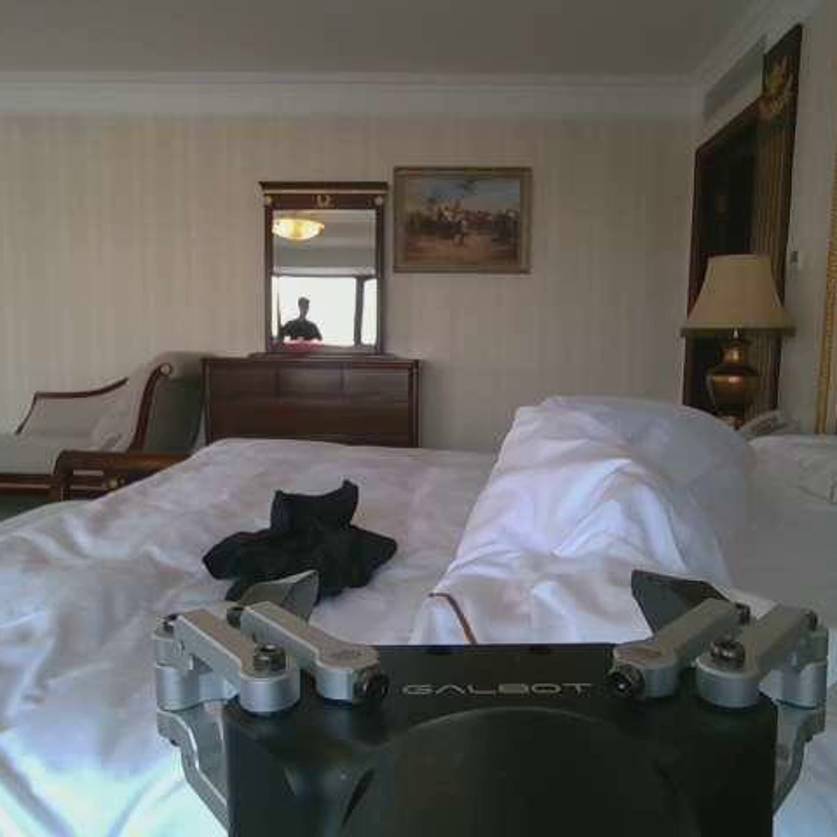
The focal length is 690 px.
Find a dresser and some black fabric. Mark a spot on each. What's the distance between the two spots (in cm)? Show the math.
Dresser: pixel (353, 400), depth: about 361.9 cm
Black fabric: pixel (309, 536), depth: about 97.8 cm
Gap across the image: about 40.0 cm
Depth gap = 361.9 - 97.8 = 264.1 cm
Straight-line distance = sqrt(gap across the image^2 + depth gap^2) = sqrt(40.0^2 + 264.1^2) = 267.1 cm
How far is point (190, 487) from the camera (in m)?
1.471
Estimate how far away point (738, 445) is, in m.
1.227
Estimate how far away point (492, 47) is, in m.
3.510
